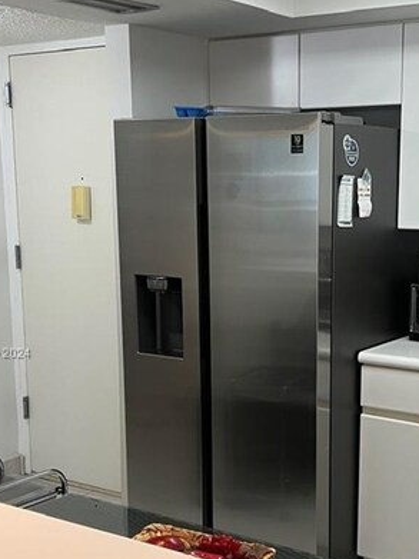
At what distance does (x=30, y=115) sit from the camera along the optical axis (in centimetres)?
449

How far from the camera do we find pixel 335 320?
3.20 m

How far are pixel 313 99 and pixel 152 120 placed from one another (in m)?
0.66

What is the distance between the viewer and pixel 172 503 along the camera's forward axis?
3.64m

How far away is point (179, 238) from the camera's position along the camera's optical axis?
350cm

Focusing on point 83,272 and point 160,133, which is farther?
point 83,272

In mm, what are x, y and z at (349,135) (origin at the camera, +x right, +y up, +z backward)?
(504, 515, -3178)

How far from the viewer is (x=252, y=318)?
10.9ft

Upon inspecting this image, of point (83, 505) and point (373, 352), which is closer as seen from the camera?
point (83, 505)

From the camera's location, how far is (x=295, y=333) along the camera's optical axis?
3.22 meters

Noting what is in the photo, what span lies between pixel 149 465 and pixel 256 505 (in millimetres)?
546

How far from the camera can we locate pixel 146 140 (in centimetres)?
357

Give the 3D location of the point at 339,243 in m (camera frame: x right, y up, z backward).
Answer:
(0.47, 0.13, -3.20)

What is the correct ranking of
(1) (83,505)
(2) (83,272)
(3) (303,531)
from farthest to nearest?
(2) (83,272)
(3) (303,531)
(1) (83,505)

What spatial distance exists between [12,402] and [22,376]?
0.15 meters

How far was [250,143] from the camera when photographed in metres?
3.28

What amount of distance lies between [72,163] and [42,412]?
130 centimetres

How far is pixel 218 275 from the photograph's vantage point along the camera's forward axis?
3.42 metres

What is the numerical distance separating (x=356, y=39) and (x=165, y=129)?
0.83 m

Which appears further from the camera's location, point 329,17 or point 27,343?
point 27,343

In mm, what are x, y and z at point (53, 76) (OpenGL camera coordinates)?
(-729, 956, -4392)

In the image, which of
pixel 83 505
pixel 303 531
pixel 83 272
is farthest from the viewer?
pixel 83 272

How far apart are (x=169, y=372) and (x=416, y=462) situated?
106cm
